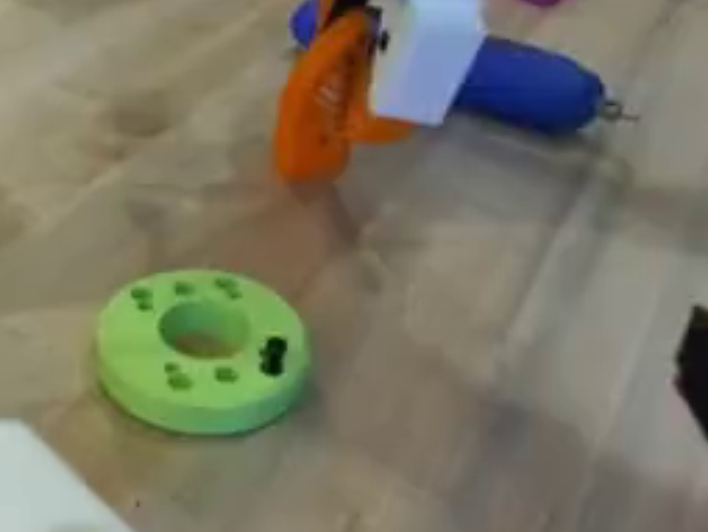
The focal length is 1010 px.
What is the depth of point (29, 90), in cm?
61.8
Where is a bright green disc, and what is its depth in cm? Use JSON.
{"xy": [204, 355], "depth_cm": 43.1}
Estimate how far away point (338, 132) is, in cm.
55.5
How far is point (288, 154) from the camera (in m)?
0.557
